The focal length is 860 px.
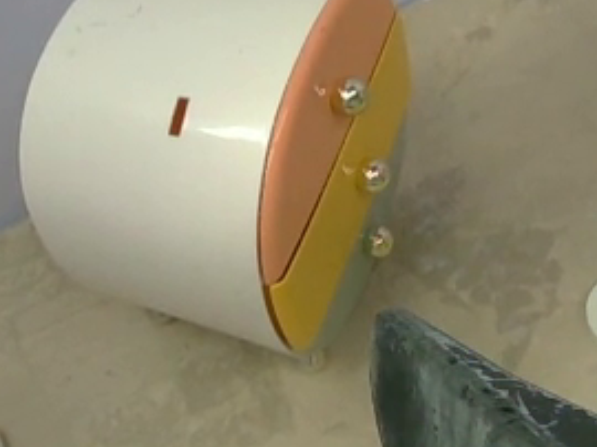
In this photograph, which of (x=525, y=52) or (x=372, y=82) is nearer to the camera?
(x=372, y=82)

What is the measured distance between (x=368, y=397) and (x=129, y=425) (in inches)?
6.89

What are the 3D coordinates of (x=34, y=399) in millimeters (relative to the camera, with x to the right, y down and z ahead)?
(-206, 138, 656)

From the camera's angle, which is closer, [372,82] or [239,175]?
[239,175]

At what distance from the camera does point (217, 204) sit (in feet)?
1.507

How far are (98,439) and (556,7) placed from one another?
536 millimetres

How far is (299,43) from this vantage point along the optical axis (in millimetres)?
463

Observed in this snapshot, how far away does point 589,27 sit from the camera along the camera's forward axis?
772 millimetres

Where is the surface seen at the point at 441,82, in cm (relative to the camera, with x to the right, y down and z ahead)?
(12.0, -12.2, 76.6)

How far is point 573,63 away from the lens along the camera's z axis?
2.477 feet

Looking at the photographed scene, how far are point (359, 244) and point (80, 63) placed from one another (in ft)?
0.740

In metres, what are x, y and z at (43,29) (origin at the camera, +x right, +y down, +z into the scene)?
(-0.200, -0.152, 0.649)

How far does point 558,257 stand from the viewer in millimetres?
656

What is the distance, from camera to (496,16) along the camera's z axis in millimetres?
797

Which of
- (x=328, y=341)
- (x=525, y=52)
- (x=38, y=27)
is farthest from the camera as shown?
(x=525, y=52)

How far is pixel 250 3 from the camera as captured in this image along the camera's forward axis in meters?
0.491

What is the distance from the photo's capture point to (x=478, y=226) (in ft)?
2.233

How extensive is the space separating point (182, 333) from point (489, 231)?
245 millimetres

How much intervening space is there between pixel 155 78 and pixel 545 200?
0.341 meters

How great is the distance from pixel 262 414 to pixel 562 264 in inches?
9.49

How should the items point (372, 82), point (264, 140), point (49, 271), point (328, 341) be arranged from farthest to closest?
point (49, 271) > point (328, 341) > point (372, 82) > point (264, 140)

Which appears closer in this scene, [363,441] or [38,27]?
[363,441]

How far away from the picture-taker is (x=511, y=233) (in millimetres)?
674
